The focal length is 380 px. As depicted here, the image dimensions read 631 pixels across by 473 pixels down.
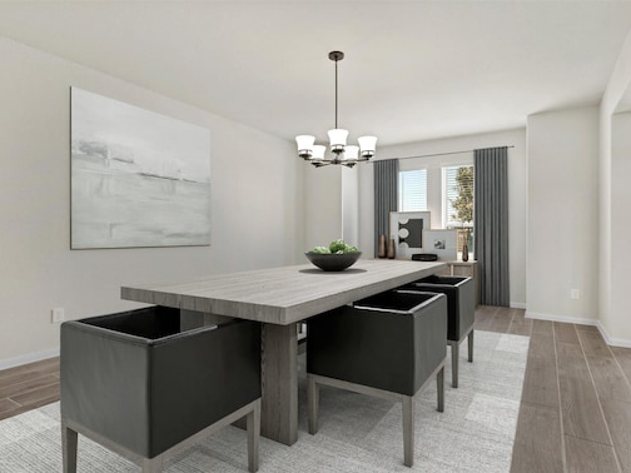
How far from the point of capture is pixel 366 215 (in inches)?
246

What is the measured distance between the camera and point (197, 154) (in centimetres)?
437

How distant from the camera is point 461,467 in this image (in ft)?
5.29

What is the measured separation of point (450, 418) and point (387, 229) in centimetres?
413

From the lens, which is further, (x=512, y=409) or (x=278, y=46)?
(x=278, y=46)

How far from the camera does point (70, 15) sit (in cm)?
262

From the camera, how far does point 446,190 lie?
5.70 metres

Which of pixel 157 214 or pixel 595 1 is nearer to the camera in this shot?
pixel 595 1

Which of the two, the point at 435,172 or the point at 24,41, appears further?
the point at 435,172

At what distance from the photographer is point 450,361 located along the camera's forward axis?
2883 millimetres

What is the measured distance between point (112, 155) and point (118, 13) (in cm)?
135

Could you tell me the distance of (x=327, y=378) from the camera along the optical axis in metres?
1.85

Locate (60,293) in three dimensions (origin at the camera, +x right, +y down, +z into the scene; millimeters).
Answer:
(-2085, 467, 3260)

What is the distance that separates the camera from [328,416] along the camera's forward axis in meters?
2.10

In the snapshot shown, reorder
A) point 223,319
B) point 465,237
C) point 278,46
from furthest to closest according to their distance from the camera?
point 465,237
point 278,46
point 223,319

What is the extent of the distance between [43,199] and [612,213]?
4.90 metres

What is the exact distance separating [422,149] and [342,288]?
453cm

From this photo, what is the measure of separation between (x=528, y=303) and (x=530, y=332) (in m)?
0.76

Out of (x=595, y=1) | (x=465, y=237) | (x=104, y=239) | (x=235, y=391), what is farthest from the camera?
(x=465, y=237)

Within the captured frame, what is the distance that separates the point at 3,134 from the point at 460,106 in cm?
417

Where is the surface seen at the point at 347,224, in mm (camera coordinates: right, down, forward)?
(512, -189, 6029)

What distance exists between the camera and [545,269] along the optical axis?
4.37 m

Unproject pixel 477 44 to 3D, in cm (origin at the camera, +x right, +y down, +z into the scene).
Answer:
(122, -145, 283)
